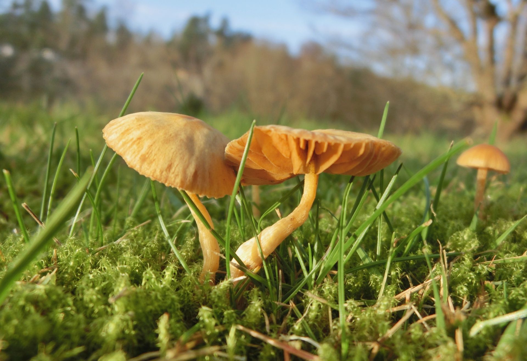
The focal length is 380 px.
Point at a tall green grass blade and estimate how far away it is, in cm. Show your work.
Pixel: (341, 271)
Edge pixels: (342, 358), (352, 176)
Size in pixels = √((352 - 342)² + (358 - 176)²) = 182 px
Real size ≈ 2.8 cm
Distance from the camera = focal length × real size / size in pixels = 380 × 2.8 / 182 = 5.8 cm
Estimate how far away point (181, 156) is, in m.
0.062
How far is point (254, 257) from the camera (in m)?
0.069
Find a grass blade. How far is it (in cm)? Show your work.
Pixel: (103, 155)
Edge pixels: (69, 235), (142, 72)
Size in pixels = √((142 - 69)² + (235 - 72)²) = 179 px
Real size ≈ 3.5 cm
Distance from the camera = focal length × real size / size in pixels = 380 × 3.5 / 179 = 7.4 cm
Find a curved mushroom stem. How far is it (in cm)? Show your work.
Pixel: (277, 229)
Edge pixels: (233, 277), (317, 174)
Size in pixels = √((317 - 233)² + (277 - 174)²) = 133 px
Real size ≈ 2.4 cm
Distance from the camera = focal length × real size / size in pixels = 380 × 2.4 / 133 = 6.9 cm
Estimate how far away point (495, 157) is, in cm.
10.3
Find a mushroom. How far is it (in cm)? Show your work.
Pixel: (305, 160)
Edge pixels: (233, 260), (369, 135)
Size in pixels = √((369 - 233)² + (260 - 135)²) = 185 px
Real size ≈ 3.2 cm
Distance from the camera = focal length × real size / size in pixels = 380 × 3.2 / 185 = 6.6 cm
